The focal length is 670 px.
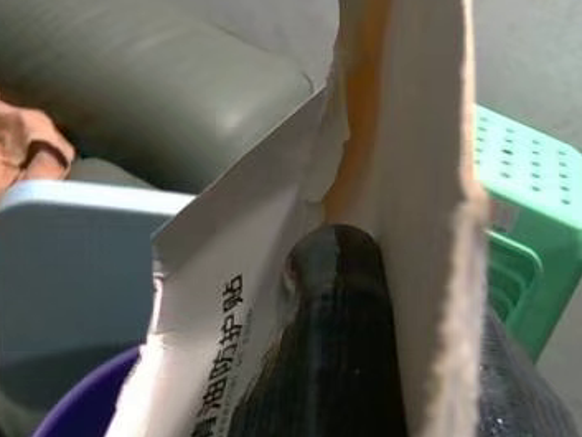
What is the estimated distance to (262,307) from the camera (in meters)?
0.145

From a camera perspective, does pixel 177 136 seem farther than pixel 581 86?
No

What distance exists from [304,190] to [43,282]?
36.5 cm

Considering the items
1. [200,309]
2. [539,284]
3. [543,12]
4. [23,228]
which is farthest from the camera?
[543,12]

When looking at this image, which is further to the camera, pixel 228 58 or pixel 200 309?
pixel 228 58

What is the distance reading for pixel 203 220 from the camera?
0.642 ft

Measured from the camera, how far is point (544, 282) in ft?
2.562

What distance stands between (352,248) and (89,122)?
0.797 metres

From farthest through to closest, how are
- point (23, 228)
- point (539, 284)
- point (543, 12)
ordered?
1. point (543, 12)
2. point (539, 284)
3. point (23, 228)

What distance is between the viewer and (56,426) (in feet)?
1.224

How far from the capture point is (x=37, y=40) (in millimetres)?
856

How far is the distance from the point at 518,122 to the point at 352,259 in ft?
3.401

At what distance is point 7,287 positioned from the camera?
0.463 metres

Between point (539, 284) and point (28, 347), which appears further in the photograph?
point (539, 284)

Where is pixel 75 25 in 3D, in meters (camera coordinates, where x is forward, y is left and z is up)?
(0.857, 0.272, 0.243)

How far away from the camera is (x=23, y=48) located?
85.8cm

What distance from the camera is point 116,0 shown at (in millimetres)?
895

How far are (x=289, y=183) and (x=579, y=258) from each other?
690 millimetres

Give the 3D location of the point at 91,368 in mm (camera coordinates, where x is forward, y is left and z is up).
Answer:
(512, 148, -112)

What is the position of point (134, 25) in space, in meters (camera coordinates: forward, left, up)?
(0.868, 0.200, 0.247)

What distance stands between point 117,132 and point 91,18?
0.162 meters

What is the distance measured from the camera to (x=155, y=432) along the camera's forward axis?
0.144 metres
